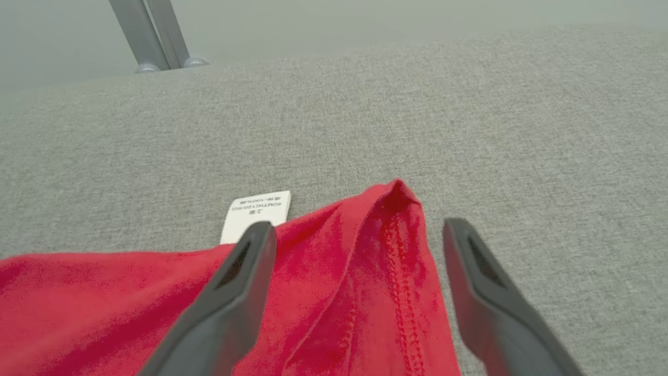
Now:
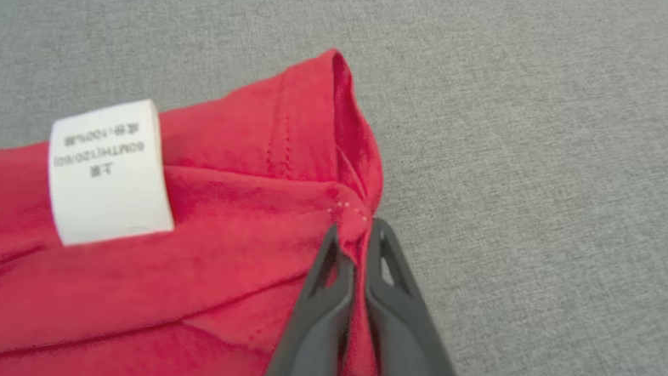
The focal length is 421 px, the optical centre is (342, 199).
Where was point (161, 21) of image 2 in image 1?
[349, 179]
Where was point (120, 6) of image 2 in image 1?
[305, 161]
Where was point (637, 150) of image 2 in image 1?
out of view
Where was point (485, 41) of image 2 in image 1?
out of view
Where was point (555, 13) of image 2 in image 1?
out of view
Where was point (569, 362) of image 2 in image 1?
out of view
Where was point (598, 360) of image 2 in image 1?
out of view
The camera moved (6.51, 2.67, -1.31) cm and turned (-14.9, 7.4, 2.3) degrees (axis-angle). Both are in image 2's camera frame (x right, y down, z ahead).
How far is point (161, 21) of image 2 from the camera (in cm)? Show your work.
Same point in image 1: (349, 179)
Lens distortion: small
With the camera's turn undone = (349, 179) rotated by (14.9, -7.4, -2.3) degrees = (290, 65)
Parallax in x = 290 − 161 = 129 px
Pixels from centre = 290 − 342 = -52 px
Depth = (focal length × move right − pixels from centre × move ahead) / parallax = (421 × 6.51 − (-52) × (-1.31)) / 129 = (2740.71 − 68.12) / 129 = 2672.59 / 129 = 20.7 cm
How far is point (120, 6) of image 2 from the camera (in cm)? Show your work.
Same point in image 1: (305, 161)
Lens distortion: small
With the camera's turn undone = (305, 161) rotated by (14.9, -7.4, -2.3) degrees = (241, 46)
Parallax in x = 241 − 120 = 121 px
Pixels from centre = 241 − 342 = -101 px
Depth = (focal length × move right − pixels from centre × move ahead) / parallax = (421 × 6.51 − (-101) × (-1.31)) / 121 = (2740.71 − 132.31) / 121 = 2608.4 / 121 = 21.6 cm
